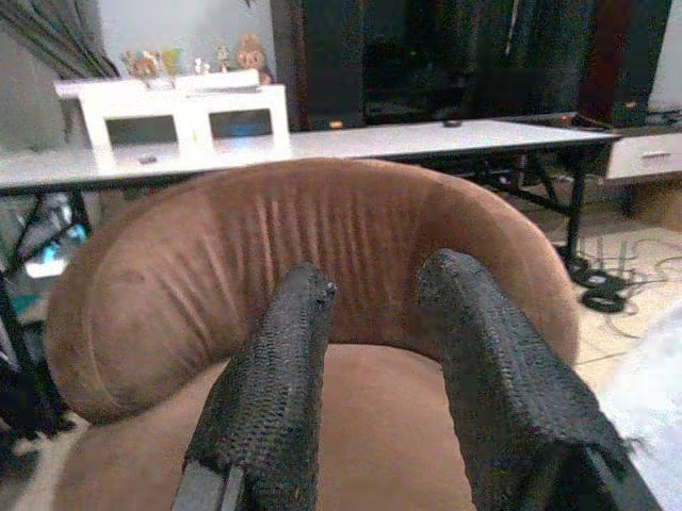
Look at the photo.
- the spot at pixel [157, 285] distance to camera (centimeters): 78.0
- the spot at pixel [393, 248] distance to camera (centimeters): 87.8
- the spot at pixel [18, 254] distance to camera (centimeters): 122.0
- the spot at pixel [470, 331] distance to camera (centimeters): 7.2
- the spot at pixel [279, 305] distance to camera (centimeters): 7.9
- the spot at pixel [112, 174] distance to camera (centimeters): 102.1
